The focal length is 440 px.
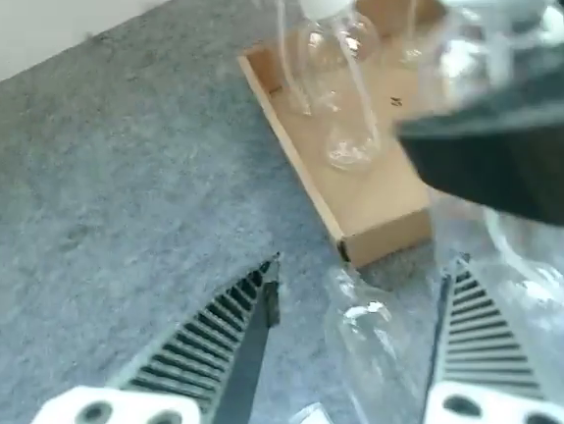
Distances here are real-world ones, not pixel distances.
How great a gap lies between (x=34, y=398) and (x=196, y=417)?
0.748ft

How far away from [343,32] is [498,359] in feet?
0.48

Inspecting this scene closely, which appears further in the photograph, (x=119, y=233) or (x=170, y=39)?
(x=170, y=39)

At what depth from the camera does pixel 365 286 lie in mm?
240

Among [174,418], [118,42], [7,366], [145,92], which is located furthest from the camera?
[118,42]

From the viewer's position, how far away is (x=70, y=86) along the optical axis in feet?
1.23

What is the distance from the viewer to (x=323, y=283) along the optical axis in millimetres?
247

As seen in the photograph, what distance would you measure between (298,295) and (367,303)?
0.124ft

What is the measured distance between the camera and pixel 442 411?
0.07 m

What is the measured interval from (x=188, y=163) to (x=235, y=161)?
0.03 meters

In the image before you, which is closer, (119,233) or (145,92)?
(119,233)

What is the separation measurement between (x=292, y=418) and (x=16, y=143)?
0.30 meters

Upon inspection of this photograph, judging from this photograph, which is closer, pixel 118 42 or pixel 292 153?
pixel 292 153

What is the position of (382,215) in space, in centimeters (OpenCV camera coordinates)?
(5.8, 0.2, 25.6)

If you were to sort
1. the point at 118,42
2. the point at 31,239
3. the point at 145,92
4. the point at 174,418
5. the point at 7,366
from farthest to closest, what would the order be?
1. the point at 118,42
2. the point at 145,92
3. the point at 31,239
4. the point at 7,366
5. the point at 174,418

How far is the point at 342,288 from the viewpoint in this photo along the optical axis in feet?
0.80

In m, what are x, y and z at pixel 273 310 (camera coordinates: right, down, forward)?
(-0.002, 0.028, 0.126)

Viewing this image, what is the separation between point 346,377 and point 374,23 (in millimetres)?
231

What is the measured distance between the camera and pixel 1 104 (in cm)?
38.4

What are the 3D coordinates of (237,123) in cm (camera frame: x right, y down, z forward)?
(-3.1, -6.3, 31.5)

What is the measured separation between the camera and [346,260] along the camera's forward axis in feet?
0.76

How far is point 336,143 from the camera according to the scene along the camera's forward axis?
0.940 ft

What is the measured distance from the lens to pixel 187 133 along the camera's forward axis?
321 millimetres
